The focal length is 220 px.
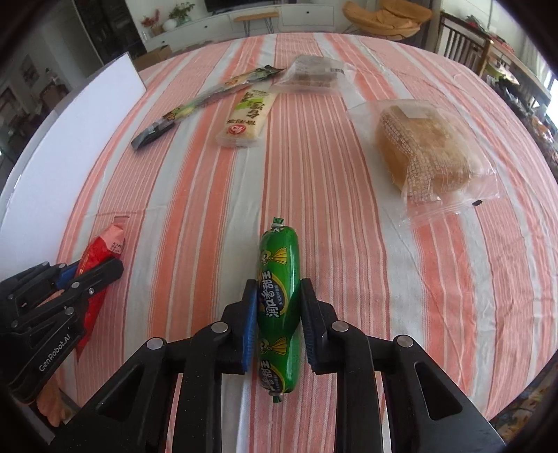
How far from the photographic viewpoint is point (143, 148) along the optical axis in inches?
8.22

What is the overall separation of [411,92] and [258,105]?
0.711ft

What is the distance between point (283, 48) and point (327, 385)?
47.8 cm

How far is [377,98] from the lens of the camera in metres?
0.20

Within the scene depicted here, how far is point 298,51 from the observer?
28.4 cm

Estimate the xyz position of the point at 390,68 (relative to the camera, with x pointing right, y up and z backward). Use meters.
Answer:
(0.190, 0.270, -0.242)

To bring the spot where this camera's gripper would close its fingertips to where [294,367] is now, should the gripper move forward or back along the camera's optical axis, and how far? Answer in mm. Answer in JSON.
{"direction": "back", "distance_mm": 32}

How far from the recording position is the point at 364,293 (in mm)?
121

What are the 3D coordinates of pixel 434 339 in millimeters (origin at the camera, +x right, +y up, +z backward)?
(104, -72, -100)

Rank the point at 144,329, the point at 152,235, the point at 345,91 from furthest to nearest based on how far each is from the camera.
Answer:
the point at 345,91 > the point at 152,235 > the point at 144,329

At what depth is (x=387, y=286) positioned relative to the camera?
0.395ft

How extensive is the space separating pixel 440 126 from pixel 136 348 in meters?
0.28

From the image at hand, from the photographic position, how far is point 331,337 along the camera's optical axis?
74mm

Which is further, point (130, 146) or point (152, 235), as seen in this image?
point (130, 146)

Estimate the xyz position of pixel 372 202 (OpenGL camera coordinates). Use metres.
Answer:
(0.071, 0.021, -0.146)

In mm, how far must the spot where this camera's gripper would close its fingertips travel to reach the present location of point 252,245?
35

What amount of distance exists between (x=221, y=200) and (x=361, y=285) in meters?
0.12

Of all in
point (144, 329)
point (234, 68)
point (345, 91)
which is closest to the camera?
point (144, 329)

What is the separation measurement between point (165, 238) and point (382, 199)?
0.557ft

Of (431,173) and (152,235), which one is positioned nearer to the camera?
(431,173)

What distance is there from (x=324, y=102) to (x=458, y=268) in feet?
0.68

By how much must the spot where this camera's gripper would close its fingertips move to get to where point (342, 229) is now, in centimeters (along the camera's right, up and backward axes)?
(4.4, 3.7, -1.1)

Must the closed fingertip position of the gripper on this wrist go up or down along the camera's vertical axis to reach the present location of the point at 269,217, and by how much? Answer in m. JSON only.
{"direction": "up", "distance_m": 0.045}

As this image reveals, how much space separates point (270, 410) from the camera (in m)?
0.10

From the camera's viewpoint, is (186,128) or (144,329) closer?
(144,329)

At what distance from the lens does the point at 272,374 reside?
0.09 m

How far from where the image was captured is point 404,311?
0.11 metres
